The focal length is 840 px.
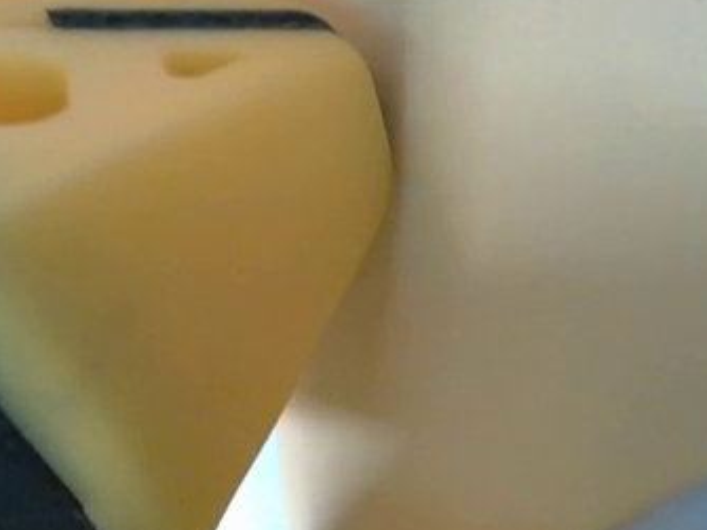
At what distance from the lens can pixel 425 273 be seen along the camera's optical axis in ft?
0.237

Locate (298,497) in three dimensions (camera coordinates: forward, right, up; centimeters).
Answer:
(9.1, -0.6, -2.6)

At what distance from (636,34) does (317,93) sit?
22 millimetres

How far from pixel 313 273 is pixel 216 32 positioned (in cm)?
1.9

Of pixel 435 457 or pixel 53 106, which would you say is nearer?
pixel 53 106

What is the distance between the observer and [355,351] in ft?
0.263

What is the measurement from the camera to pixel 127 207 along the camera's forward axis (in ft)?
0.149

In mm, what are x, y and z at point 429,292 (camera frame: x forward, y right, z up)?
(72, 6, -2)

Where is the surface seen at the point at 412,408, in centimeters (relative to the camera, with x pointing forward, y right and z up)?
(7.7, 0.5, -1.3)

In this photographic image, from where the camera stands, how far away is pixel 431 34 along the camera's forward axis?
0.218ft

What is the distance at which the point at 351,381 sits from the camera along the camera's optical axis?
8.1cm

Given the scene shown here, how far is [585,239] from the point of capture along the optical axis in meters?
0.062

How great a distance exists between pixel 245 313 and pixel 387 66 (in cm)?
2.5

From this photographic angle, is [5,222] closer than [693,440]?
Yes

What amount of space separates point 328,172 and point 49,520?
1.25 inches

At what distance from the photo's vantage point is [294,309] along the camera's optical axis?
63 millimetres

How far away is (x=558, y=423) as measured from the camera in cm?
6.7

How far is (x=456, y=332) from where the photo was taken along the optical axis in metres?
0.071

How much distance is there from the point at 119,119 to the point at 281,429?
0.164 ft

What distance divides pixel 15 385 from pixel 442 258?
0.124 ft
